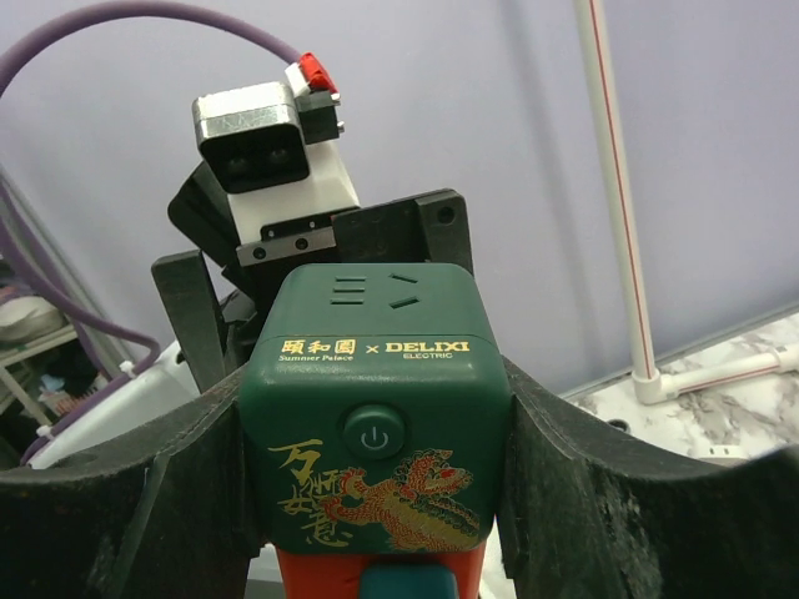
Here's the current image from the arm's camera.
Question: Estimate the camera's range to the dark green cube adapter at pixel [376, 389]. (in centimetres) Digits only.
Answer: 9.4

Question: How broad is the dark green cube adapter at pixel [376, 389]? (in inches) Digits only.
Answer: 2.1

